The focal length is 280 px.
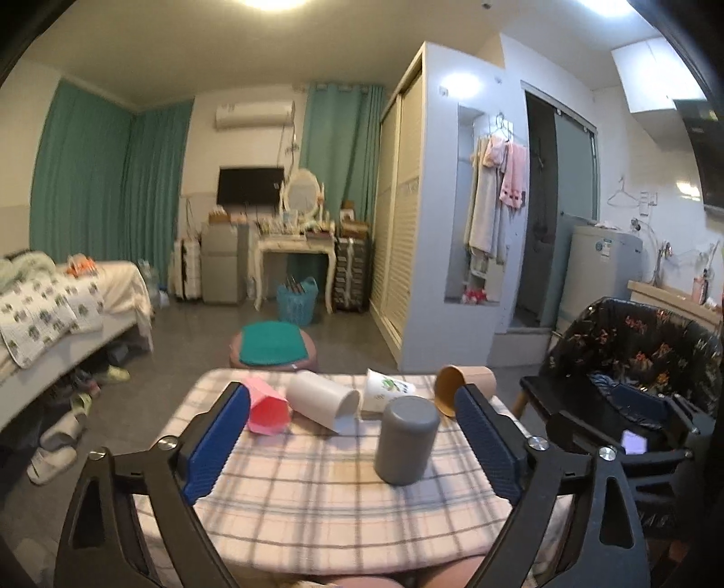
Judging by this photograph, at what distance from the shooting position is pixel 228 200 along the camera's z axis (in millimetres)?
2656

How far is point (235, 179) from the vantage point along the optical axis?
8.512 feet

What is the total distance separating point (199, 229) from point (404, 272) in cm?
241.8

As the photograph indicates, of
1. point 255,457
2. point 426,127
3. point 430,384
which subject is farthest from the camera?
point 426,127

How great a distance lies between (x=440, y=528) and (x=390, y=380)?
0.250m

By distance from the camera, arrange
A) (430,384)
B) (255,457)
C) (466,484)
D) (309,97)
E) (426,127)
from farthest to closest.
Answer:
(309,97)
(426,127)
(430,384)
(255,457)
(466,484)

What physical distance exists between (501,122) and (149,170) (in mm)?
3766

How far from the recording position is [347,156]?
2.645 m

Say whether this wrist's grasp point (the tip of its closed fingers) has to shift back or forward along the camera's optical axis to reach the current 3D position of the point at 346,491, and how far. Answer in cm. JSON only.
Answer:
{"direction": "forward", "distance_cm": 15.6}

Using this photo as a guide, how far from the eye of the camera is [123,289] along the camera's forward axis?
118.3 centimetres

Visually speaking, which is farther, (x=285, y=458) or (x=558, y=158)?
(x=558, y=158)

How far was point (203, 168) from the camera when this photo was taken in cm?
257.1

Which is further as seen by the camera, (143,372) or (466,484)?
(143,372)

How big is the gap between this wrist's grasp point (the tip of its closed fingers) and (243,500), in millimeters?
257

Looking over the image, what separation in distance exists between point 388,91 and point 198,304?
3149 millimetres

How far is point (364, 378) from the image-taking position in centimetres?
56.2

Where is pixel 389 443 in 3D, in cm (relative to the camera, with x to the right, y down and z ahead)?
(4.3, 15.2, 29.2)

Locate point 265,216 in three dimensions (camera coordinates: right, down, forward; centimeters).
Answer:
(-92.2, -99.6, 276.4)

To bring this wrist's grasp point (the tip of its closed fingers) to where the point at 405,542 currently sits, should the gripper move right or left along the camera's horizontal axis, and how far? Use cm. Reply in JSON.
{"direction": "right", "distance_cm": 5.7}

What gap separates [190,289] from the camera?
100.69 inches

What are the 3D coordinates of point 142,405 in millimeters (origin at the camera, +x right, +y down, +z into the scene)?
(-1013, 462, 1009)

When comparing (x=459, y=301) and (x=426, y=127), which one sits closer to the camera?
(x=426, y=127)

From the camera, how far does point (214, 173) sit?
2598mm

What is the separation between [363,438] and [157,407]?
1.172 m

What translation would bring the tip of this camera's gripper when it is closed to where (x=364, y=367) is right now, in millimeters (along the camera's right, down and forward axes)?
(77, 320, 1584)

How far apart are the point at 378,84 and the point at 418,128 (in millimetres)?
1626

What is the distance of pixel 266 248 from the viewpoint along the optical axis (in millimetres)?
2463
